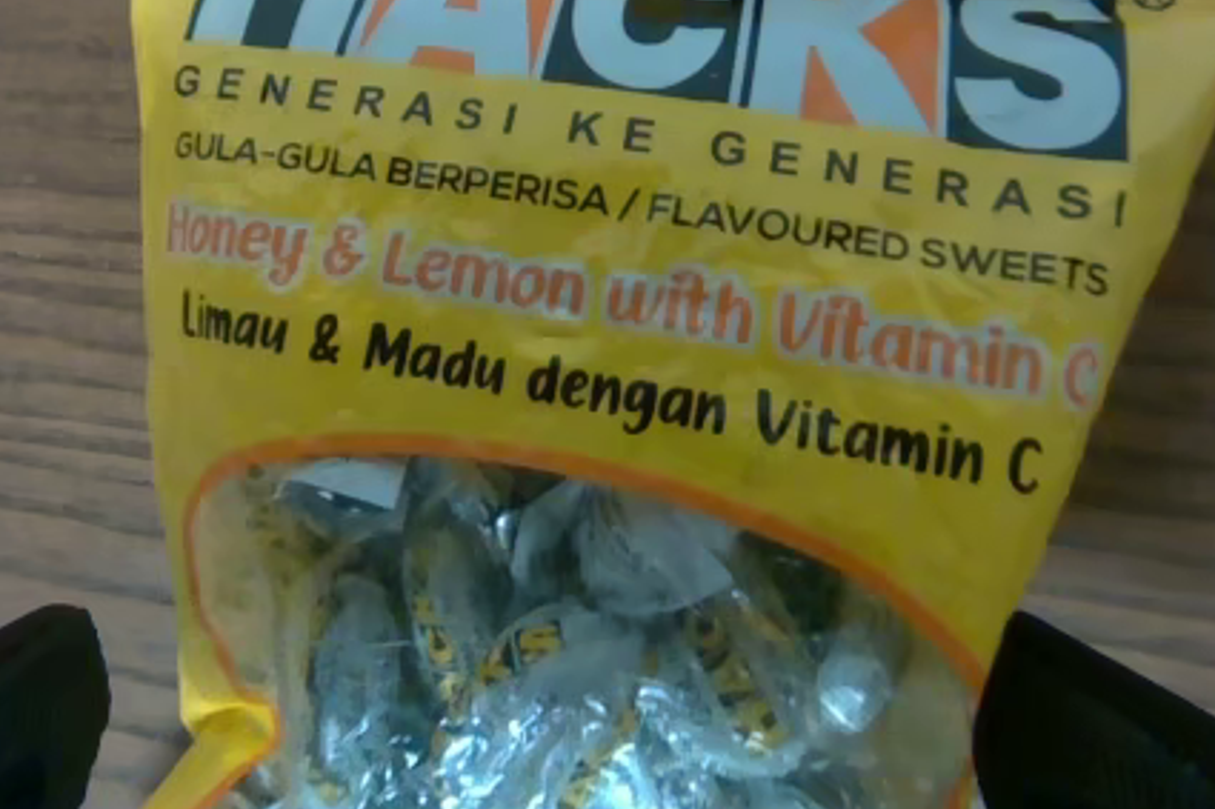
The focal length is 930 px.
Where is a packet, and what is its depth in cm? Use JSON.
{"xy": [681, 118], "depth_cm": 8.4}
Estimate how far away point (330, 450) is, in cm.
8.4
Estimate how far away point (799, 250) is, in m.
0.080
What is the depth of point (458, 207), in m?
0.084
